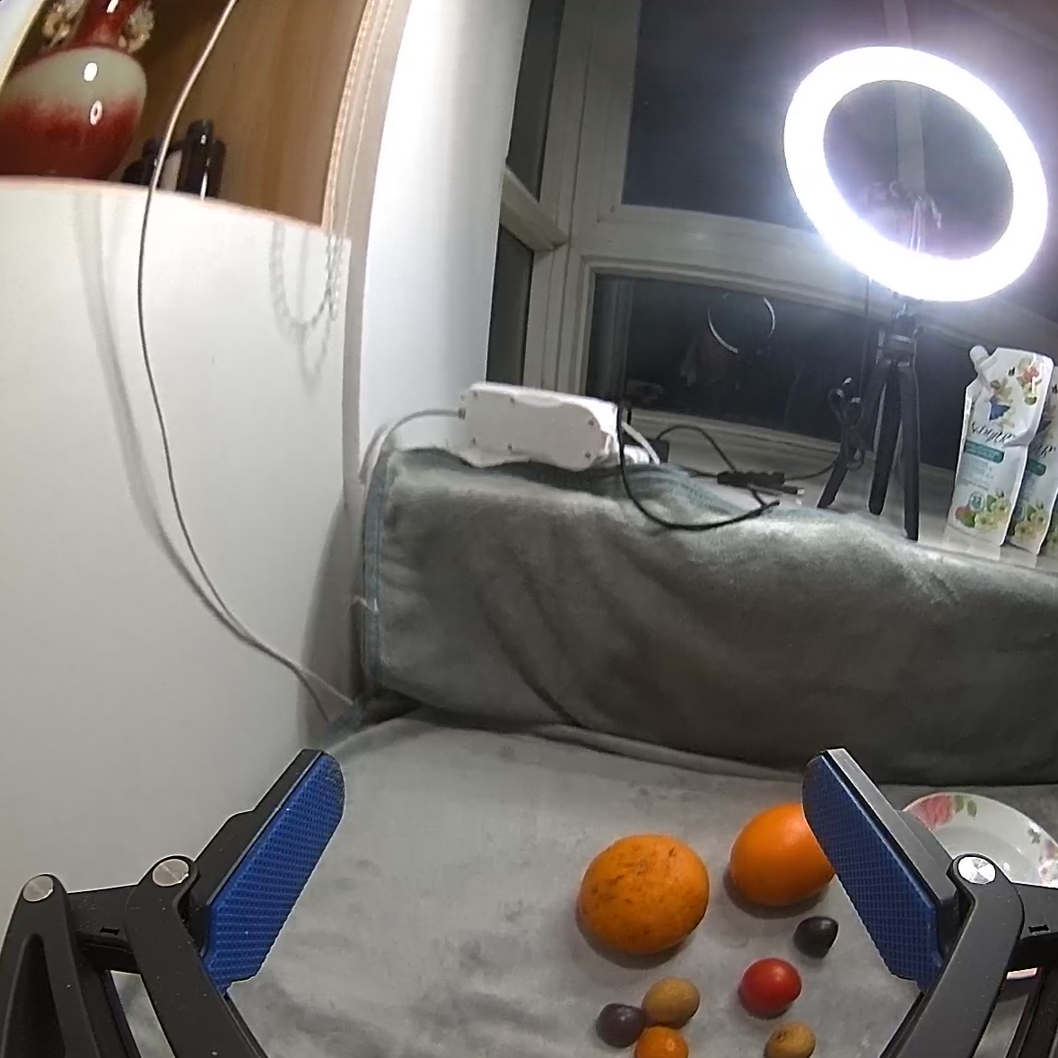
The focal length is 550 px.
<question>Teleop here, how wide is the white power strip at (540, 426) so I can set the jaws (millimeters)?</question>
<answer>56mm</answer>
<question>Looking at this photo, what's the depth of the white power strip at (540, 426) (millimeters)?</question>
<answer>404mm</answer>
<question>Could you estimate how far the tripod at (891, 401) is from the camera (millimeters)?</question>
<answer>426mm</answer>
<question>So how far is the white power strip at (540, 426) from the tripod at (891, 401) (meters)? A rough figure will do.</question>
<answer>0.32m</answer>
